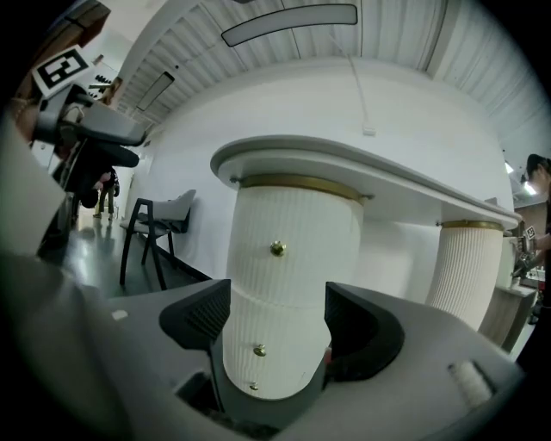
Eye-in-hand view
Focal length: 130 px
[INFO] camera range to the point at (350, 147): 159 millimetres
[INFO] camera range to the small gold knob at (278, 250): 208 millimetres
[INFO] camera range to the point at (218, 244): 908 millimetres
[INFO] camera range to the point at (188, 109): 1401 millimetres
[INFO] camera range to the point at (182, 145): 1250 millimetres
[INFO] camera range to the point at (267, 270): 223 millimetres
